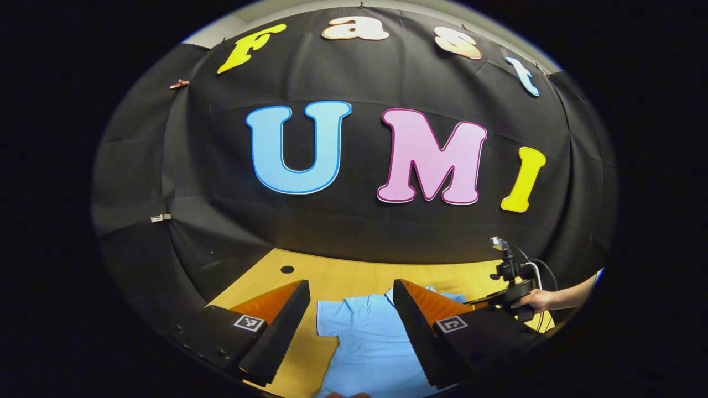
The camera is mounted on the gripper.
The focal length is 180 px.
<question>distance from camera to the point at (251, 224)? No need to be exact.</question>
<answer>60 cm</answer>
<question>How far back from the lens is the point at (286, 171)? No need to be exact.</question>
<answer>49 cm</answer>
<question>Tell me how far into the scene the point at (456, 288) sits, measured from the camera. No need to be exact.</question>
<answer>48 cm</answer>
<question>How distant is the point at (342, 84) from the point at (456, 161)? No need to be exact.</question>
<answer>41 cm</answer>
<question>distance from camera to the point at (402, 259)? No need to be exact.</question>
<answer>62 cm</answer>
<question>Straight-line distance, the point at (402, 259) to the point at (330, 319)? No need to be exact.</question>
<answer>37 cm</answer>
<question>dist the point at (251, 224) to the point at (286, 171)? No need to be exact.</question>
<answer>30 cm</answer>
